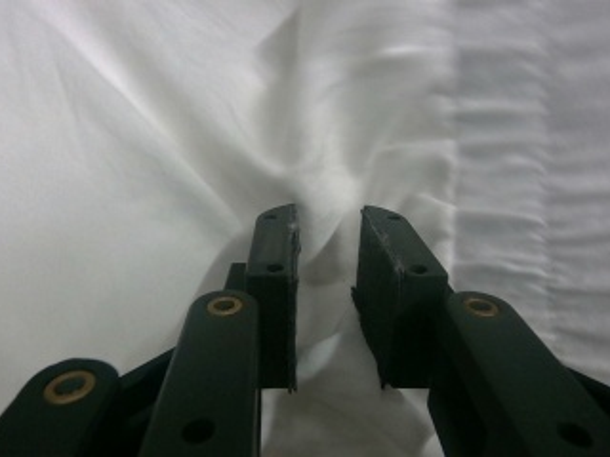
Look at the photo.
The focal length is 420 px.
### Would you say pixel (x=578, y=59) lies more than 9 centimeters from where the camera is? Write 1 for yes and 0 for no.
1

